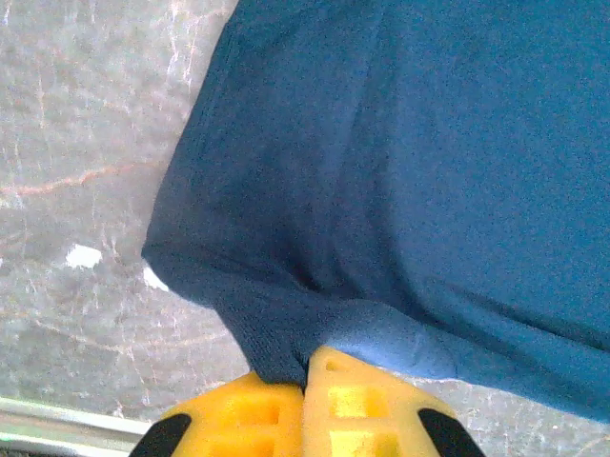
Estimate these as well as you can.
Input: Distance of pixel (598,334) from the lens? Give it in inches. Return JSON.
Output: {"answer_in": 12.0}
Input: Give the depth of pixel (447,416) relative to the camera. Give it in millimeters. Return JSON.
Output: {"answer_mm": 61}
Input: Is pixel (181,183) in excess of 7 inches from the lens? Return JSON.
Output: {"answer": true}
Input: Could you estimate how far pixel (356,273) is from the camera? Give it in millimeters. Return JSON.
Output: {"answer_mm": 252}
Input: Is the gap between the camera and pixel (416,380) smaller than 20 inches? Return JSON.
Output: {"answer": true}
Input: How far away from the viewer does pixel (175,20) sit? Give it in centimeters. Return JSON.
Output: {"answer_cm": 19.7}
